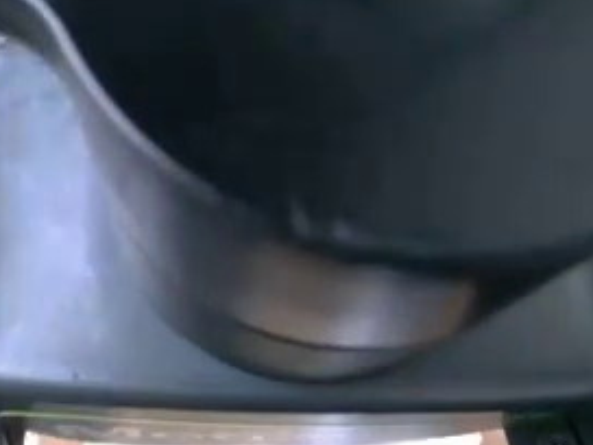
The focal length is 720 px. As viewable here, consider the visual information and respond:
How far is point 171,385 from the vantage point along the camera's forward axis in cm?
7.0

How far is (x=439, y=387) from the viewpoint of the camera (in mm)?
76

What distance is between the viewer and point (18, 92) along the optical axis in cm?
7.3

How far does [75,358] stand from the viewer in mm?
69

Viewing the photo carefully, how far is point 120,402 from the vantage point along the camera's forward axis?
0.071 metres

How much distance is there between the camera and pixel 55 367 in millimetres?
69
